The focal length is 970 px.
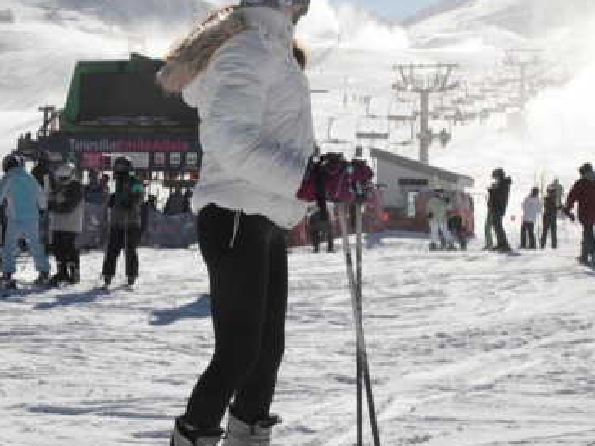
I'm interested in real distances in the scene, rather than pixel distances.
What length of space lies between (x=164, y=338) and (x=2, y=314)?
211cm

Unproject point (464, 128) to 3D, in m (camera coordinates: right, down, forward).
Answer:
(10.54, -5.94, 61.90)

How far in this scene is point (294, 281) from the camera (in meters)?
12.3

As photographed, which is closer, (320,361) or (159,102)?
(320,361)

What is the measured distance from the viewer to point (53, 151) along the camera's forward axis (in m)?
23.0

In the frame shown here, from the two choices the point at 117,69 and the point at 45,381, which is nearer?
the point at 45,381

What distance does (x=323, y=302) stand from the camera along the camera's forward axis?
1007cm

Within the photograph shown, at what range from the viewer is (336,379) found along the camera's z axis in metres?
5.78

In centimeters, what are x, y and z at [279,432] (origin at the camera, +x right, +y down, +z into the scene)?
(-8, 93, 431)

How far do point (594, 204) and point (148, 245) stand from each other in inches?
346

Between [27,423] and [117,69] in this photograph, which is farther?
[117,69]

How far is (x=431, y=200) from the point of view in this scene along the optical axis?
790 inches

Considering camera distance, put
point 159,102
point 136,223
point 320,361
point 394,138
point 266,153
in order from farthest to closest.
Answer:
1. point 394,138
2. point 159,102
3. point 136,223
4. point 320,361
5. point 266,153

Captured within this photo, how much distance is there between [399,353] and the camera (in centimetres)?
690

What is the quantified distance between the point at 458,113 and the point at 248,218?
193 ft

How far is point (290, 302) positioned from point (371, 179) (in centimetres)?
734

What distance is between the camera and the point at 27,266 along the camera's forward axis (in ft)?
45.1

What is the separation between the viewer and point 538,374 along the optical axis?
5.94 m

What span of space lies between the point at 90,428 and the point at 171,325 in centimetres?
404

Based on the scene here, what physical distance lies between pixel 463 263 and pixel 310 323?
6556 mm

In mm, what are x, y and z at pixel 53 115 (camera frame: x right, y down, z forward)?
(-5985, -2631, 23748)

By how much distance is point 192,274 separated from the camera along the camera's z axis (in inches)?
524

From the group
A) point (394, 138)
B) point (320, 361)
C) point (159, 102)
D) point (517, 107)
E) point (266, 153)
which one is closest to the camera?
point (266, 153)
